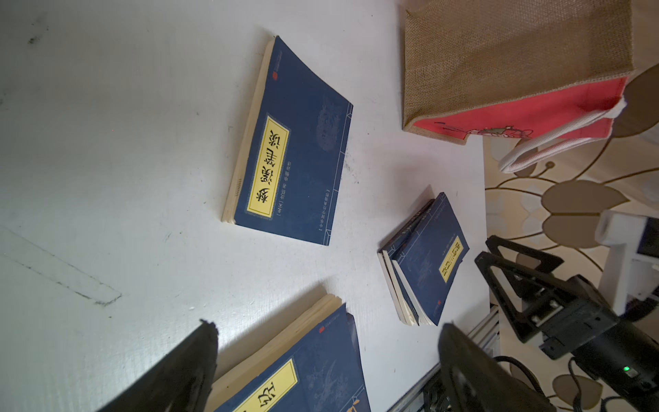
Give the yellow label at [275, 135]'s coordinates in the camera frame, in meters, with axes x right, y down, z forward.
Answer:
(-0.055, -0.068, 0.239)
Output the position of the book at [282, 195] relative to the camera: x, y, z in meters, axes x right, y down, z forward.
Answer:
(-0.049, -0.010, 0.246)
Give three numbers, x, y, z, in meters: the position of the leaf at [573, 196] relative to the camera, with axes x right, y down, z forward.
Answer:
(0.582, -0.019, 0.545)
